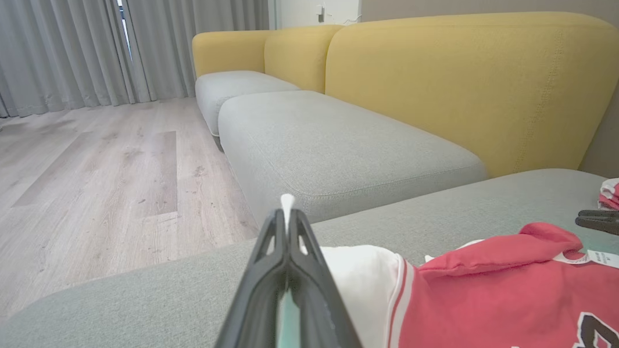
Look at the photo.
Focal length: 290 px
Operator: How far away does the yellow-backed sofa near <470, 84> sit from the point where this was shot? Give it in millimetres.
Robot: about 840 mm
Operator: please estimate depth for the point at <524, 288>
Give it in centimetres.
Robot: about 24.6 cm
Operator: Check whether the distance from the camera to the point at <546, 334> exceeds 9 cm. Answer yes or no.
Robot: yes
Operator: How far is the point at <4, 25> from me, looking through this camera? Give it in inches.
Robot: about 91.5 in
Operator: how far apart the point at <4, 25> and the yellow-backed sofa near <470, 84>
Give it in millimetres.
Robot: about 3737 mm
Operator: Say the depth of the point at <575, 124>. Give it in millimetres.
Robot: about 751 mm
